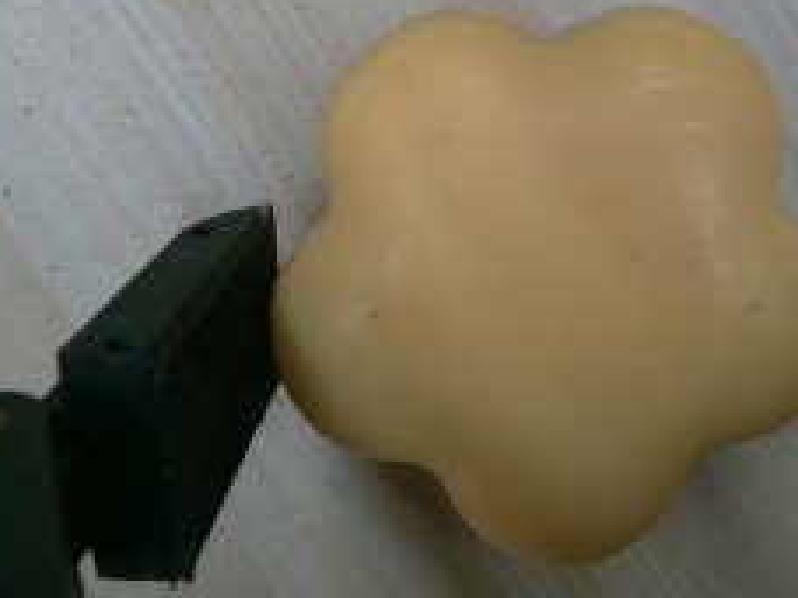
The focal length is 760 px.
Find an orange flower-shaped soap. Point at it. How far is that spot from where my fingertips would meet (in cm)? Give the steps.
Where the fingertips would meet: at (534, 250), depth ≈ 11.2 cm
Orange flower-shaped soap: at (561, 299), depth ≈ 6.9 cm
Forward = object depth - fingertip depth = 6.9 - 11.2 = -4.3 cm
Right of the fingertips ≈ -0.1 cm
Down from the fingertips ≈ 0.2 cm
Straight-line distance = √(forward² + right² + down²) = √((-4.3)² + (-0.1)² + 0.2²) = 4.3 cm
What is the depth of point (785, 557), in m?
0.12
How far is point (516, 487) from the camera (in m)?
0.07
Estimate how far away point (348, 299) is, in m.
0.07
